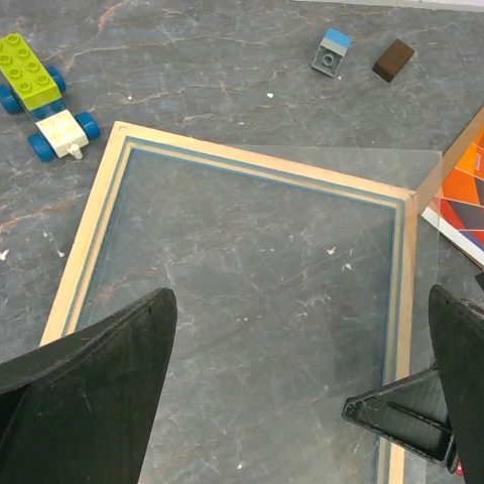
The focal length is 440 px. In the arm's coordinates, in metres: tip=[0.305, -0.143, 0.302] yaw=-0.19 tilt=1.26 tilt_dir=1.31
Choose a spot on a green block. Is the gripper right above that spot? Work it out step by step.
Green block: pixel (21, 68)
Where the gripper would land: (233, 371)
Error right in the picture ≈ -0.207 m
Error up in the picture ≈ 0.250 m
Picture right, in the arm's axes = (cos(yaw), sin(yaw)) = (cos(-0.19), sin(-0.19)) = (0.982, -0.189)
Picture up, in the arm's axes = (-sin(yaw), cos(yaw)) = (0.189, 0.982)
Move = error right · picture right + error up · picture up = -0.207 · (0.982, -0.189) + 0.250 · (0.189, 0.982) = (-0.156, 0.285) m
Target = tip + move = (0.305, -0.143) + (-0.156, 0.285) = (0.149, 0.142) m
Distance to move = √((-0.156)² + 0.285²) = 0.325 m
Lined up (within 0.02 m)? 0.325 ≥ 0.02, so no
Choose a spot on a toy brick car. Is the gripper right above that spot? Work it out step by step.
Toy brick car: pixel (30, 95)
Where the gripper would land: (233, 371)
Error right in the picture ≈ -0.196 m
Error up in the picture ≈ 0.225 m
Picture right, in the arm's axes = (cos(yaw), sin(yaw)) = (cos(-0.19), sin(-0.19)) = (0.982, -0.189)
Picture up, in the arm's axes = (-sin(yaw), cos(yaw)) = (0.189, 0.982)
Move = error right · picture right + error up · picture up = -0.196 · (0.982, -0.189) + 0.225 · (0.189, 0.982) = (-0.150, 0.258) m
Target = tip + move = (0.305, -0.143) + (-0.150, 0.258) = (0.155, 0.115) m
Distance to move = √((-0.150)² + 0.258²) = 0.298 m
Lined up (within 0.02 m)? 0.298 ≥ 0.02, so no
